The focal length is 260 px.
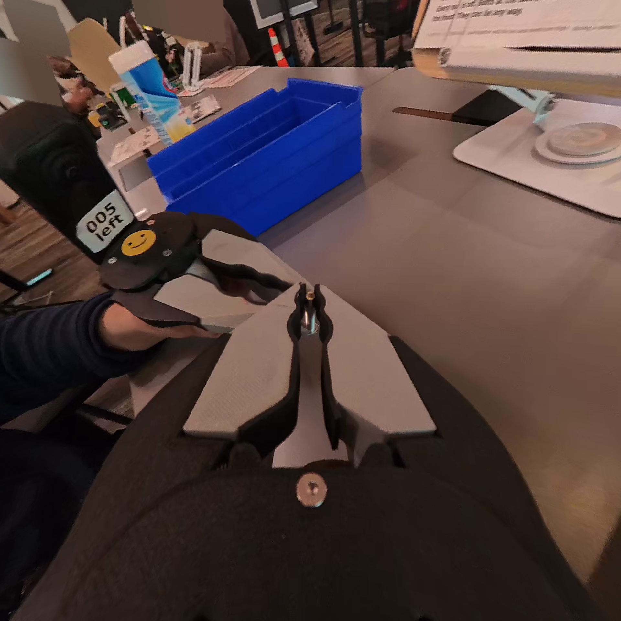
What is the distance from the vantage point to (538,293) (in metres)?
0.22

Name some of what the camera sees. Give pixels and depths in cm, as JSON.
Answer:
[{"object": "blue bin", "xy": [268, 175], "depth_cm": 32.9}, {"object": "spray can", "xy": [151, 93], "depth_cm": 55.1}, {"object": "bolt", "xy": [310, 321], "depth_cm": 13.5}]

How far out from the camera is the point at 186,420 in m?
0.07

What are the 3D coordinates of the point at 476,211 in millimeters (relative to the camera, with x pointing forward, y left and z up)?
(290, -185, 111)

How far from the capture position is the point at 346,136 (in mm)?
350

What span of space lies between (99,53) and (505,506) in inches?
76.02

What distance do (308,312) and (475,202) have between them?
281 millimetres

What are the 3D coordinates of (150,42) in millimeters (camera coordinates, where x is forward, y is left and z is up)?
(2527, 1552, 2603)

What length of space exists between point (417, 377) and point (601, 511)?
0.17 meters

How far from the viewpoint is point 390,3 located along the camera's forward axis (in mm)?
1957

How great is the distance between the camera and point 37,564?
21.8 cm

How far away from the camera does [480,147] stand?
34.7cm

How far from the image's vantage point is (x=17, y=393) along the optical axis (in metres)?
0.31

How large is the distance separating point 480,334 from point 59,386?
452 mm

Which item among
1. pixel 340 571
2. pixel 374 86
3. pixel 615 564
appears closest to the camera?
pixel 340 571

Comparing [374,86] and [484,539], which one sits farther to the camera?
[374,86]

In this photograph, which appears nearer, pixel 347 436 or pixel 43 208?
pixel 347 436

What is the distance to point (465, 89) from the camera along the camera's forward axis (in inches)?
18.07
